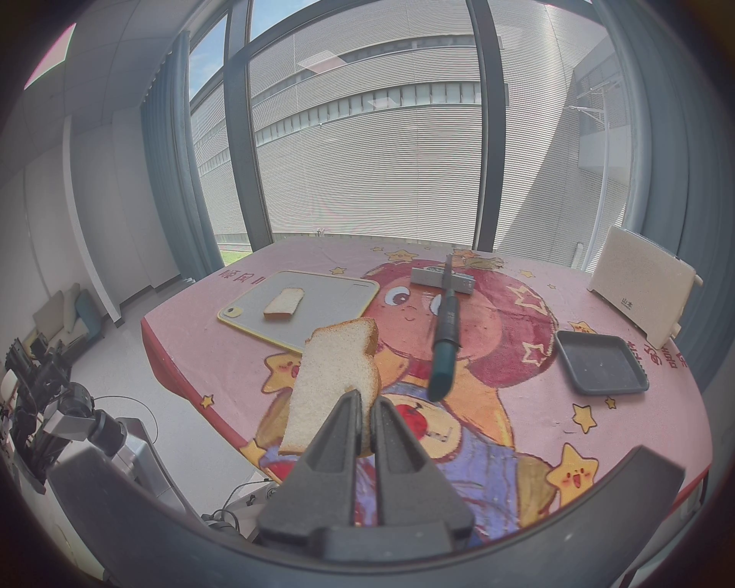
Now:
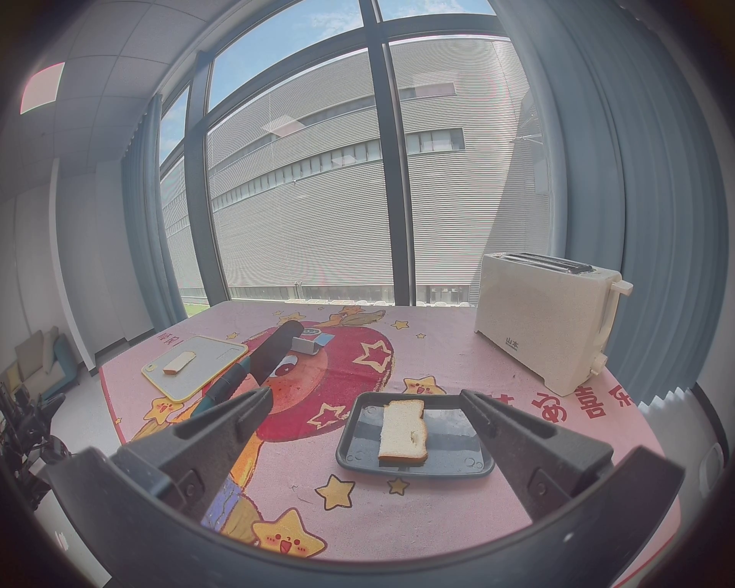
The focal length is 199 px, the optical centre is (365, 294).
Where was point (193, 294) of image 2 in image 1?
[224, 241]
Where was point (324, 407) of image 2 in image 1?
[526, 345]
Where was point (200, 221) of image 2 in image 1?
[243, 154]
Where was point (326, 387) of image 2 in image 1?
[512, 327]
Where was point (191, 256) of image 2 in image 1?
[227, 195]
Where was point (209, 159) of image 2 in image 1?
[254, 87]
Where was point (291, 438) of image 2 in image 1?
[521, 379]
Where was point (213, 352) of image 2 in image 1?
[329, 289]
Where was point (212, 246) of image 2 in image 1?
[255, 182]
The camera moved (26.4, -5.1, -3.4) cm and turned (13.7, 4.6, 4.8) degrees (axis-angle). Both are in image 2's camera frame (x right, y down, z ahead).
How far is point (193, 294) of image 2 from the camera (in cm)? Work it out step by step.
In image 1: (224, 241)
Lens distortion: too large to triangulate
Estimated depth ≈ 166.9 cm
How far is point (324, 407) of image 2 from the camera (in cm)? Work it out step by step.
In image 1: (526, 345)
Lens distortion: too large to triangulate
Estimated depth ≈ 25.2 cm
